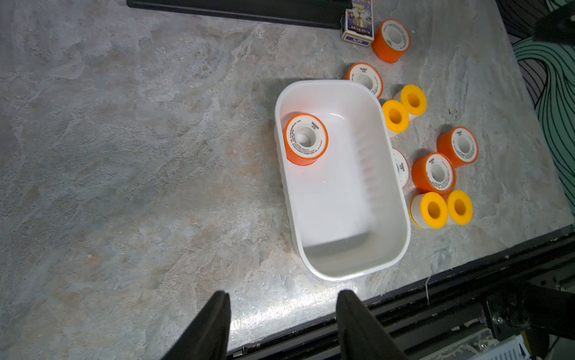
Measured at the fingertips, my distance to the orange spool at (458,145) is 17.6in.
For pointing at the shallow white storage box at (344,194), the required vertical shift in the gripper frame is down.
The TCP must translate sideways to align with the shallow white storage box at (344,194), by 3.8in to the right.
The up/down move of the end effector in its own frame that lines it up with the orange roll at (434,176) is 2.6in down.
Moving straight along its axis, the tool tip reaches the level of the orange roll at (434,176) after 10.4in.
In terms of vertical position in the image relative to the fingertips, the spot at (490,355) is further down.
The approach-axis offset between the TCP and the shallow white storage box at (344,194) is 8.5in.
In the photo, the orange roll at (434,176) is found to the right of the gripper.
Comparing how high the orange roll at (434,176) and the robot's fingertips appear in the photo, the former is higher.
